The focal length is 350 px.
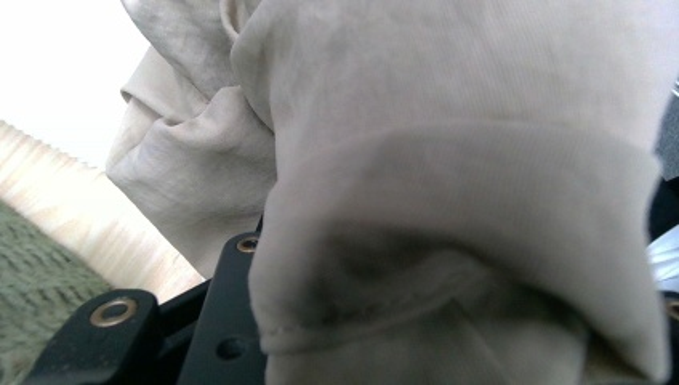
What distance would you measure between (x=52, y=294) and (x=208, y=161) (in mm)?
98

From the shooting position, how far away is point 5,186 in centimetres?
20.5

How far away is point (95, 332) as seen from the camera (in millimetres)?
60

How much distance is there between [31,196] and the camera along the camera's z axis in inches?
8.10

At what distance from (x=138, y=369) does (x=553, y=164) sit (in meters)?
0.076

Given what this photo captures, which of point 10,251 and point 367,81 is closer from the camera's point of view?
point 367,81

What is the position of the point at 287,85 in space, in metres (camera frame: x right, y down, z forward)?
(-0.012, -0.025, 0.082)

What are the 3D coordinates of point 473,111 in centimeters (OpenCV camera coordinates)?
(2.1, -1.3, 5.6)

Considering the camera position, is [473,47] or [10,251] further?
[10,251]

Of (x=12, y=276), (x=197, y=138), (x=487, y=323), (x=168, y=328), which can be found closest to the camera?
(x=487, y=323)

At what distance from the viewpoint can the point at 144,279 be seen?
206 mm

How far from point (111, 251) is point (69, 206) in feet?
0.123

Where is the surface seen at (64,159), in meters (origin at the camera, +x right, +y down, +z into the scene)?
(-0.167, -0.020, 0.210)

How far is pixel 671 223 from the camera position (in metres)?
0.293

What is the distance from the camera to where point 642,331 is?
0.052m

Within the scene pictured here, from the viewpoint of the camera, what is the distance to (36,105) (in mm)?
213

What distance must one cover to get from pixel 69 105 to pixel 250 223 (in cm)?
15.9

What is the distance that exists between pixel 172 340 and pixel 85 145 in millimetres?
196

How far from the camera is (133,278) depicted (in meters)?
0.205

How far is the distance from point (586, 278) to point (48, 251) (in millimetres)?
233

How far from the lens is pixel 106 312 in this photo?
0.216ft

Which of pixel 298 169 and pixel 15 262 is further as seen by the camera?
pixel 15 262

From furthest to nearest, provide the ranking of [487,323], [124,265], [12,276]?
[124,265] > [12,276] > [487,323]
